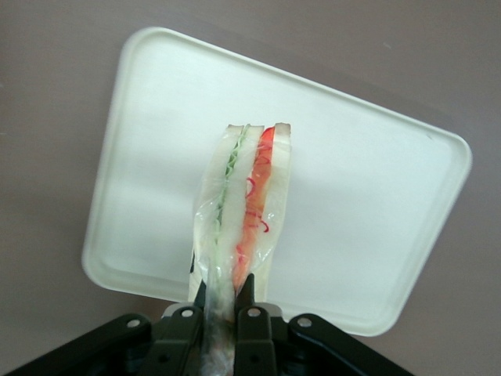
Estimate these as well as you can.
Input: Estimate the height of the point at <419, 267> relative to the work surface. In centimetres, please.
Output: Around 0.0cm.
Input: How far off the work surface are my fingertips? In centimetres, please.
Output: Around 16.8cm.
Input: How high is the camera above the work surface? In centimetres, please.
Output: Around 31.3cm.
